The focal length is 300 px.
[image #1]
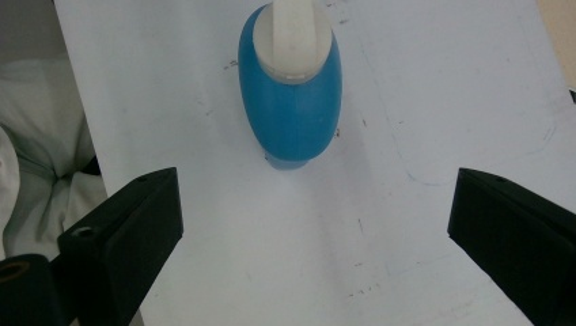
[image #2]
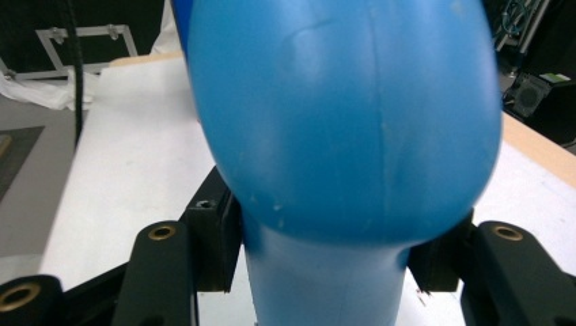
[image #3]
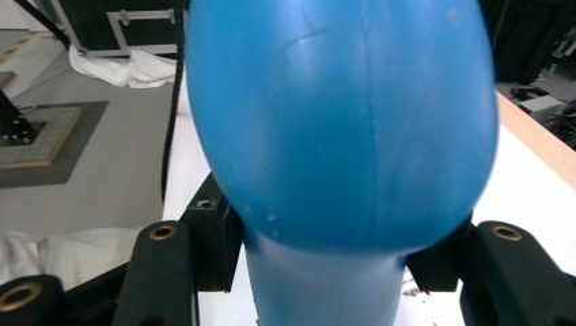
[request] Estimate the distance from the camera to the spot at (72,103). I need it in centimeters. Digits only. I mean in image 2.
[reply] 161.1
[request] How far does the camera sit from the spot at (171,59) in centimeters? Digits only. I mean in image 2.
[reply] 54.2
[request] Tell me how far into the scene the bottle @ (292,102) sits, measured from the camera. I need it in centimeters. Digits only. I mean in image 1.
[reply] 13.8
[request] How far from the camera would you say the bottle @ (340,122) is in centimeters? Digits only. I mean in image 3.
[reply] 4.4
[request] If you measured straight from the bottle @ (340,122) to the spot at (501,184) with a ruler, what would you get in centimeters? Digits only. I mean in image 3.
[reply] 42.1
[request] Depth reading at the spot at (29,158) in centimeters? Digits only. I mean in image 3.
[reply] 129.3
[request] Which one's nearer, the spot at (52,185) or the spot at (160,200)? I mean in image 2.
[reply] spot at (160,200)
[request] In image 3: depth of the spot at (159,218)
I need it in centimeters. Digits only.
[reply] 109.4
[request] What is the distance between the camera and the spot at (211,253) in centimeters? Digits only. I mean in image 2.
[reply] 7.2
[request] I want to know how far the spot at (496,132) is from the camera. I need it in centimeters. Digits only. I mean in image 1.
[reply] 31.3
